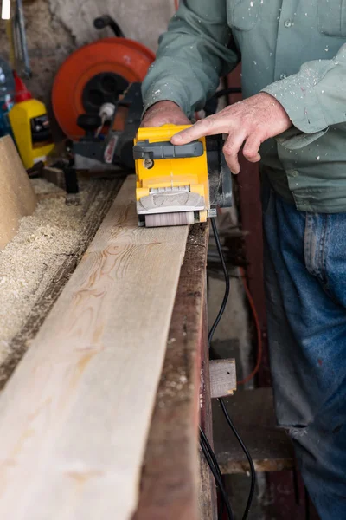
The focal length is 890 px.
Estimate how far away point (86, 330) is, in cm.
111.5
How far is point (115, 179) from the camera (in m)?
1.868
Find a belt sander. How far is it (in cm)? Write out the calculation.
Pixel: (179, 178)
Edge pixels: (134, 146), (229, 206)
Size in the image = sqrt((229 - 134)^2 + (206 - 146)^2) = 112 px
Actual size ≈ 17.8 cm
Distance from the camera = focal length * actual size / size in the image = 890 * 17.8 / 112 = 141.4 cm
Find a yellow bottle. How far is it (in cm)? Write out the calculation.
Pixel: (30, 126)
Edge pixels: (15, 72), (38, 161)
Size in the image = sqrt((38 - 15)^2 + (161 - 72)^2) = 92 px
Actual size ≈ 20.2 cm
Distance from the camera = focal length * actual size / size in the image = 890 * 20.2 / 92 = 195.4 cm
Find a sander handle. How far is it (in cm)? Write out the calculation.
Pixel: (167, 150)
Edge pixels: (133, 151), (203, 149)
Size in the image = sqrt((203 - 133)^2 + (151 - 149)^2) = 70 px
Actual size ≈ 10.6 cm
Distance from the camera = focal length * actual size / size in the image = 890 * 10.6 / 70 = 134.8 cm
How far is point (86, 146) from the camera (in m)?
1.864
